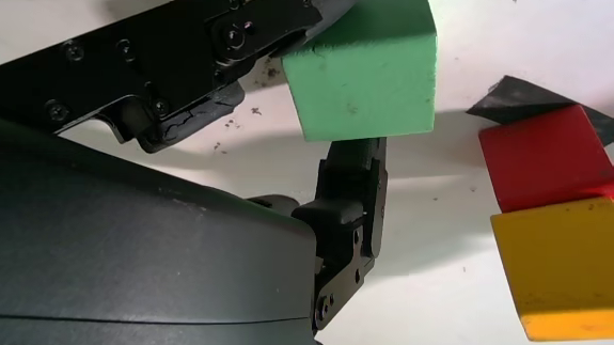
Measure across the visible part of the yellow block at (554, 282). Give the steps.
Physical size ≈ 5.7 cm
Edges: (552, 205), (557, 339)
Size in the image = √((557 - 552)² + (339 - 205)²) = 134 px
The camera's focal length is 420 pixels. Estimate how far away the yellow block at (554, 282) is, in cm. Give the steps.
Distance = focal length · physical size / size in the image = 420 · 5.7 / 134 = 17.9 cm
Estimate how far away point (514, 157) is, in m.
0.204
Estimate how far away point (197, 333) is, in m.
0.070
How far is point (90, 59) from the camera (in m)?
0.076
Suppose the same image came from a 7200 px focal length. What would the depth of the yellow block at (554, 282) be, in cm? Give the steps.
Distance = focal length · physical size / size in the image = 7200 · 5.7 / 134 = 306.3 cm
